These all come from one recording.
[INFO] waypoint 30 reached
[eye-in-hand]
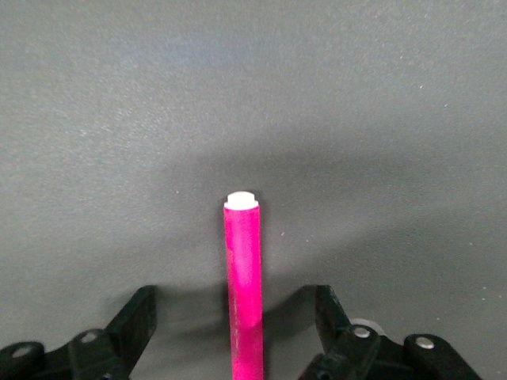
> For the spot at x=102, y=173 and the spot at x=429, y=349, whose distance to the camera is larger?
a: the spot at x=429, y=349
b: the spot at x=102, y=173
b
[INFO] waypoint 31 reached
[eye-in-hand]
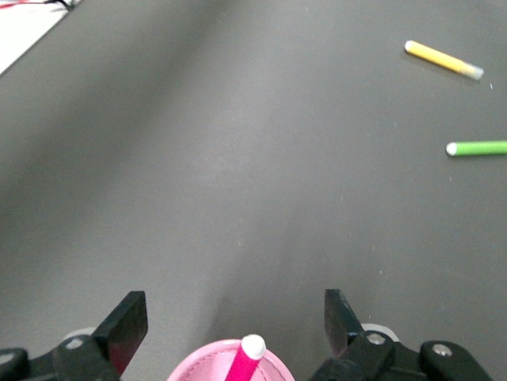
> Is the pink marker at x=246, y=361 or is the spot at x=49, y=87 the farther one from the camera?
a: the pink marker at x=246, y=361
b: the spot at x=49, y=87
b
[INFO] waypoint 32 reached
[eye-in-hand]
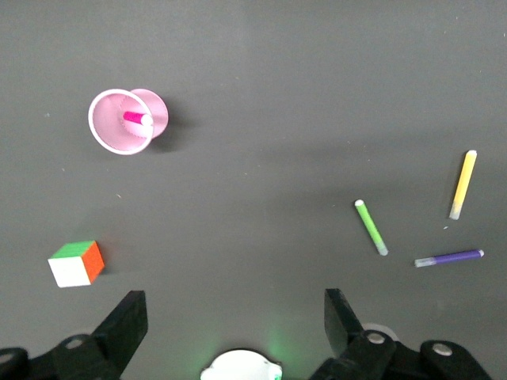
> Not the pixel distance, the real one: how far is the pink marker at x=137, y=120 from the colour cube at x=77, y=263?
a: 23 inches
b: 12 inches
b
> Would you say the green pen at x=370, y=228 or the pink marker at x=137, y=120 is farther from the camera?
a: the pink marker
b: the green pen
b
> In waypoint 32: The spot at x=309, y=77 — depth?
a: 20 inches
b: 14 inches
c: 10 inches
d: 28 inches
a
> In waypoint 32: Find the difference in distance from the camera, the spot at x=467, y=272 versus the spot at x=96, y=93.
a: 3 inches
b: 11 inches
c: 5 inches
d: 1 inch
c
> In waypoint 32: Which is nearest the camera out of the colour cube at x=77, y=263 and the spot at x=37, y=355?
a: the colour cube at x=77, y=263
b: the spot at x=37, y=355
a
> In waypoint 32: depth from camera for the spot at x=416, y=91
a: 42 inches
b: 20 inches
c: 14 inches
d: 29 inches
b
